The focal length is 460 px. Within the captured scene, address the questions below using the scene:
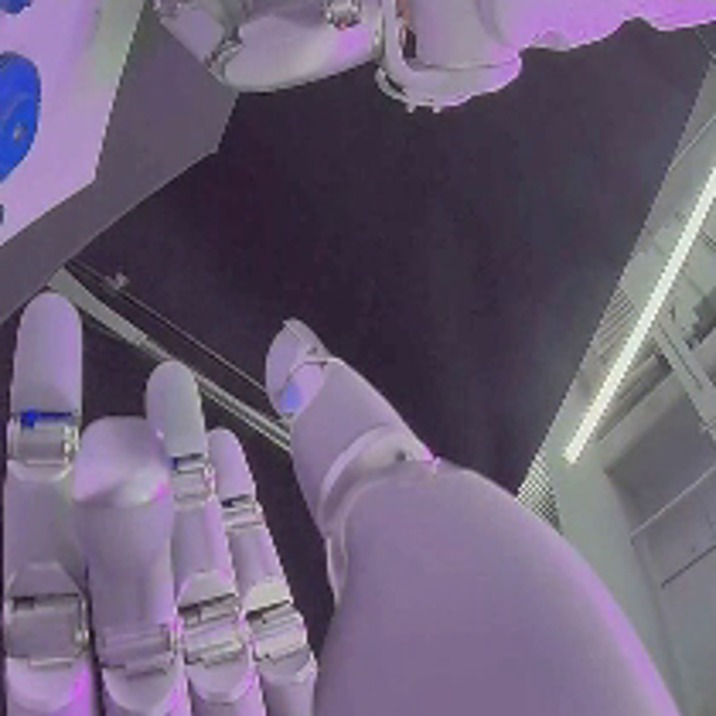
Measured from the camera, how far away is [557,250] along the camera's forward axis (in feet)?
3.38

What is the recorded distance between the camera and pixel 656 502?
2.42 metres

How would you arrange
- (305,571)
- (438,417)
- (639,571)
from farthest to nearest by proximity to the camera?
(639,571)
(438,417)
(305,571)

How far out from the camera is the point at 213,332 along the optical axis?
106.1cm

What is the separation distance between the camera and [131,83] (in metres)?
0.37

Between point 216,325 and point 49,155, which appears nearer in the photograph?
point 49,155

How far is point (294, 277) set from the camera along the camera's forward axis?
40.90 inches

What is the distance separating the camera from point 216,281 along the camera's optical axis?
1.04m

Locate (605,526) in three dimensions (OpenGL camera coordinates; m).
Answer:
(1.370, -0.681, -2.250)

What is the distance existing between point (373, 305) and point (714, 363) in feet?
8.62

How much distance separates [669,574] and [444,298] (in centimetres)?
218.0

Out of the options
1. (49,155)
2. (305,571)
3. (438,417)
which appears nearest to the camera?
(49,155)

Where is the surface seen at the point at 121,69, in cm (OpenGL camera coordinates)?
(-18.5, 19.6, -33.5)

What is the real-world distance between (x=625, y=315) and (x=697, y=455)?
3.099 feet

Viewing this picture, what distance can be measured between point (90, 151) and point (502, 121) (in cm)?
85.6

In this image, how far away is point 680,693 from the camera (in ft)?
5.55

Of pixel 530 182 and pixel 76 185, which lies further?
pixel 530 182

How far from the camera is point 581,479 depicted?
237.8 centimetres

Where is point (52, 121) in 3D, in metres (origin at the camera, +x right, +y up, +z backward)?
(-0.205, 0.143, -0.277)

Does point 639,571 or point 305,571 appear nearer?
point 305,571

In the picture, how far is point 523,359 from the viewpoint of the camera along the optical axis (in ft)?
3.55

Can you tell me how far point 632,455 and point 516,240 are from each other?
92.02 inches

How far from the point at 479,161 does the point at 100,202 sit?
783mm
